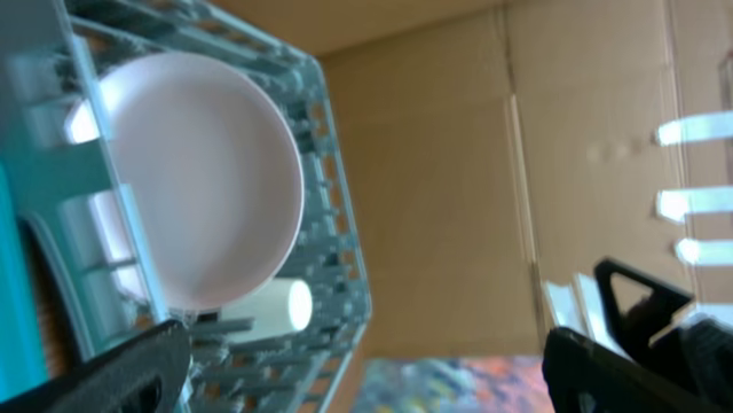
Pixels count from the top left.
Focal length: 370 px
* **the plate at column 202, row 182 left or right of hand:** Left
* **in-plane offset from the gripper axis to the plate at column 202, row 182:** 129 millimeters left, then 37 millimeters down
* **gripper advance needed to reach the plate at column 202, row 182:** 196 millimeters
